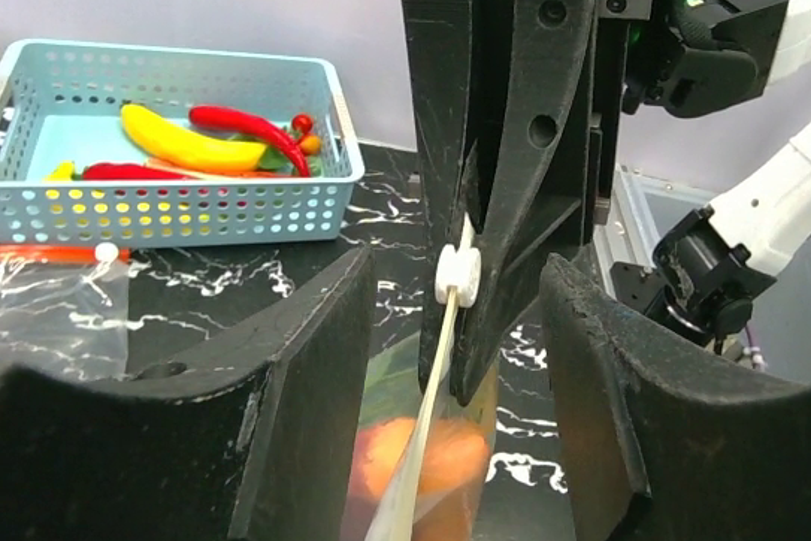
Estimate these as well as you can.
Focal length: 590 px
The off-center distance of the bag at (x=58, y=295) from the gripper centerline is 12.0 inches left.
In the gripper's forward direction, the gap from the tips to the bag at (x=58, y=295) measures 5.5 inches.
